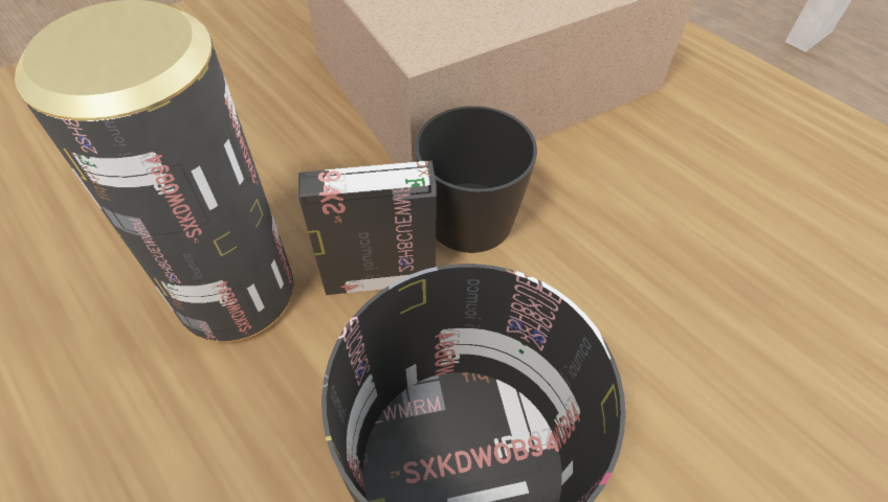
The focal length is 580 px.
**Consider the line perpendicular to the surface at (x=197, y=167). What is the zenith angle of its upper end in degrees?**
Around 90°.

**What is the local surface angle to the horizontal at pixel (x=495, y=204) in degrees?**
Around 85°.

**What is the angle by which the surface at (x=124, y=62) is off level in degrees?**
Around 0°.

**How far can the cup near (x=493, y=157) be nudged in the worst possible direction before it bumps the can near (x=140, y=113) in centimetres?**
Around 6.6 cm.

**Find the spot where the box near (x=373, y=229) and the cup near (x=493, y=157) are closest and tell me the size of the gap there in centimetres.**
Around 0.7 cm.

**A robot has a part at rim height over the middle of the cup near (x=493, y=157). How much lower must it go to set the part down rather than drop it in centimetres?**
Around 4.7 cm.

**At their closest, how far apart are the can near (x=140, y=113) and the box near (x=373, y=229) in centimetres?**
Around 1.4 cm.

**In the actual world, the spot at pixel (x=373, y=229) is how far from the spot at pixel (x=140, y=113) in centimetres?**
Around 10.1 cm.

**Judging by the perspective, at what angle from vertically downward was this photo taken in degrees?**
Around 36°.

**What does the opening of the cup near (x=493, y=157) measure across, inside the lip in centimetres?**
Around 5.1 cm.

